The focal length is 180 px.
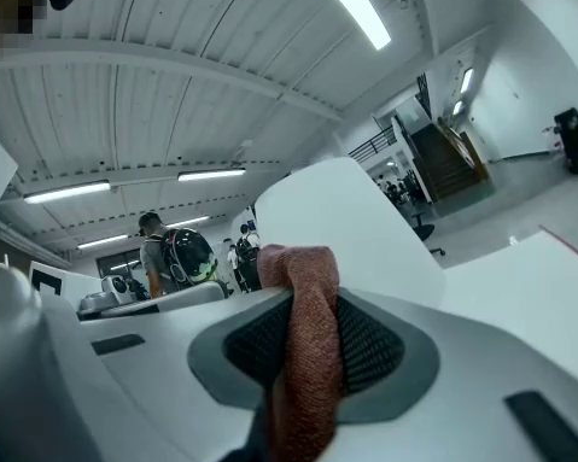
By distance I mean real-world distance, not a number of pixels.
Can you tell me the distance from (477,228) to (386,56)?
2.89 m

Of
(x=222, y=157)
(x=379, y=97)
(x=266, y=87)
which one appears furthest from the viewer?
(x=222, y=157)

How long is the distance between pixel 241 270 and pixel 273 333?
2862 millimetres

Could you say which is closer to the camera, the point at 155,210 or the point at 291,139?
the point at 291,139

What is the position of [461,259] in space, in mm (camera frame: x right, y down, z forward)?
(1980, 434, 1605)

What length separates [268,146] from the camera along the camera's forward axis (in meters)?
3.44

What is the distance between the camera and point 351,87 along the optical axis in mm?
2298

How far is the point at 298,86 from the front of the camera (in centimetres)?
202.7

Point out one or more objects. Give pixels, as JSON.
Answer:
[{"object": "cloth", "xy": [308, 361]}, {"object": "shade", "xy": [350, 228]}]

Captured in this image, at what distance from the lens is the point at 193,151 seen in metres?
2.69

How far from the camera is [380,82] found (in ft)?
7.38

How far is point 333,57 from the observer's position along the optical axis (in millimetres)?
1613

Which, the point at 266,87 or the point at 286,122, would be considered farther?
the point at 286,122

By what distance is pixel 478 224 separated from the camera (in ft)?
5.94

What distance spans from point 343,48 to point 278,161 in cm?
299.0

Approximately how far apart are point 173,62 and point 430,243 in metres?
3.81

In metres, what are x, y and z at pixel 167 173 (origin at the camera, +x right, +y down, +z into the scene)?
(-2.101, -0.900, 2.746)

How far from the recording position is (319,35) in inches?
49.48
